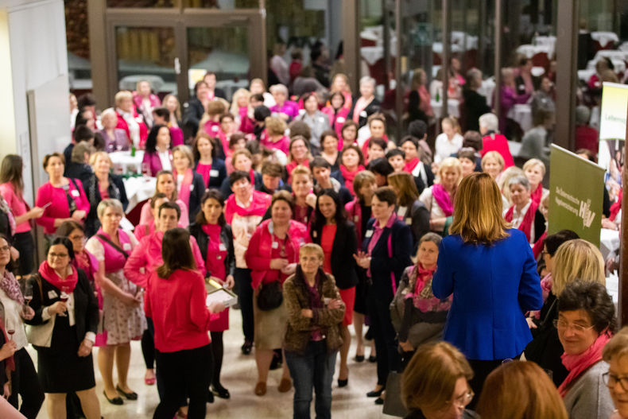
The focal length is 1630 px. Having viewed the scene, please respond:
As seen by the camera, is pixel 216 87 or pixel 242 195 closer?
pixel 242 195

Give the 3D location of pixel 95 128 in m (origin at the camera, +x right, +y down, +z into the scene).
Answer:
(-2.80, -1.04, 20.87)

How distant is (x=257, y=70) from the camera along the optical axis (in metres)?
29.7

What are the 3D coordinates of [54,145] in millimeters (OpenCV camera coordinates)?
(-2955, -724, 18527)

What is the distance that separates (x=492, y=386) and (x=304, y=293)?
549 centimetres

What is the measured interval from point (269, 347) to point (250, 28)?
58.6 feet

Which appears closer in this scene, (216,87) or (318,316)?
(318,316)

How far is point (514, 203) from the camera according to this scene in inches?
495

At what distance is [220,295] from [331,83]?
1899cm

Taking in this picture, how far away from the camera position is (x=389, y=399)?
10.0 metres

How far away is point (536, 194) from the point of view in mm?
13561

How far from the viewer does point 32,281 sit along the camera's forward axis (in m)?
9.95

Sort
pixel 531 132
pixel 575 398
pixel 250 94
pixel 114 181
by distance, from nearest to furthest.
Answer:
pixel 575 398 → pixel 114 181 → pixel 531 132 → pixel 250 94

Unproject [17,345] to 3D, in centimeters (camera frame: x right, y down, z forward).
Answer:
(-169, 78, 931)

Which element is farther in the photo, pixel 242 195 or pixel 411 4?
pixel 411 4

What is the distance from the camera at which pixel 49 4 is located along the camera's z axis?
62.4ft

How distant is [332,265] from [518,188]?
60.5 inches

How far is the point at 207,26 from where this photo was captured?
29.2 m

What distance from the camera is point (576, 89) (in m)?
17.0

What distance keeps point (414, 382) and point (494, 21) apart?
1515cm

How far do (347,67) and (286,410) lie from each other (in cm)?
1702

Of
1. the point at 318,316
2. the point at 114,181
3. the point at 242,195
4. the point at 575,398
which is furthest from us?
the point at 114,181

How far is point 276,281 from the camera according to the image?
39.2ft
